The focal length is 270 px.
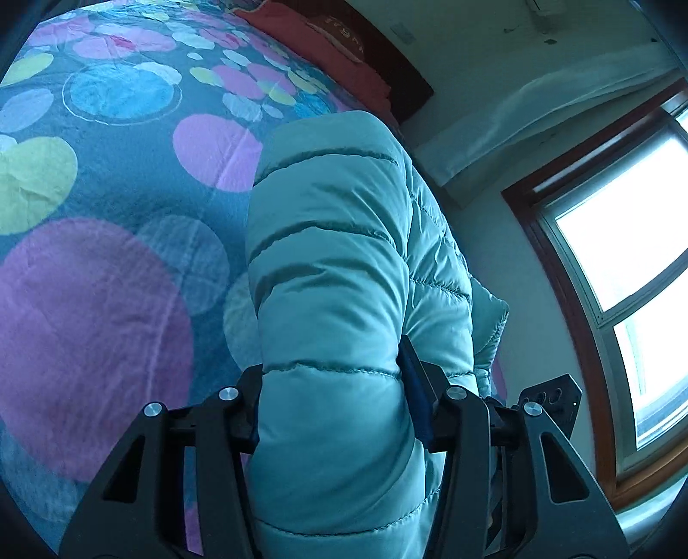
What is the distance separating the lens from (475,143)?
74.4 cm

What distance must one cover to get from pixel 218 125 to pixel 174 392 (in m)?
0.309

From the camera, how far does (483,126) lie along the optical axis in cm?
70.5

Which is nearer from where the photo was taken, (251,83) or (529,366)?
(251,83)

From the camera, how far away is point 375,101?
3.675 ft

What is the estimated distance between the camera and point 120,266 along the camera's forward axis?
0.135 meters

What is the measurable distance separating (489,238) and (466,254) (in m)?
0.112

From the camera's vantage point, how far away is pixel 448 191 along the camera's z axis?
3.173 ft

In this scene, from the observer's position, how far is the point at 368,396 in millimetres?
83

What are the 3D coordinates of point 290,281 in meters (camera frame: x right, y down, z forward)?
(-0.020, 0.001, 0.098)

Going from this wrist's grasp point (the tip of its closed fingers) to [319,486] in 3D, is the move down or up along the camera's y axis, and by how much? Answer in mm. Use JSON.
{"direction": "down", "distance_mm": 32}

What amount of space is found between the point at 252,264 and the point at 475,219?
3.480 feet

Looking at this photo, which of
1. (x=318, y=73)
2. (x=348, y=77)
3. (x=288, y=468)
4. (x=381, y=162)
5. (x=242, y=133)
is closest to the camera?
(x=288, y=468)

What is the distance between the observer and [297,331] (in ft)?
0.289

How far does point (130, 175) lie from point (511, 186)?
45.24 inches

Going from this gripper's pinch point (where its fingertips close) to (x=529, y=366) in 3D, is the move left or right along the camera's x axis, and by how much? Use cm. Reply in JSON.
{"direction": "right", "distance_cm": 57.0}

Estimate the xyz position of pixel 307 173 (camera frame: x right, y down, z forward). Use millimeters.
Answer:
(-18, -50, 119)

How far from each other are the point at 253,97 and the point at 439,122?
1.443 meters

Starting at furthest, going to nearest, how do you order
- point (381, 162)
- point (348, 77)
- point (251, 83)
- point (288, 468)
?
point (348, 77)
point (251, 83)
point (381, 162)
point (288, 468)

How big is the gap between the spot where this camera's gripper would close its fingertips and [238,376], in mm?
98

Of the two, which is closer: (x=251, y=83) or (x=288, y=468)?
(x=288, y=468)

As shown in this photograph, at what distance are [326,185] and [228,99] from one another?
35.3 centimetres

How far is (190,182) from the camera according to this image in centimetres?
21.1

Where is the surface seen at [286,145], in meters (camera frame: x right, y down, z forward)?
(-0.032, -0.074, 0.132)

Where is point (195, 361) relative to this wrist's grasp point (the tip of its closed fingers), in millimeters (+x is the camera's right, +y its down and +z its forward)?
(-103, 22, 25)

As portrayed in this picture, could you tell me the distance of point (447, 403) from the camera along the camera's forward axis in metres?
0.076

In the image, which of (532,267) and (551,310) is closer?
(551,310)
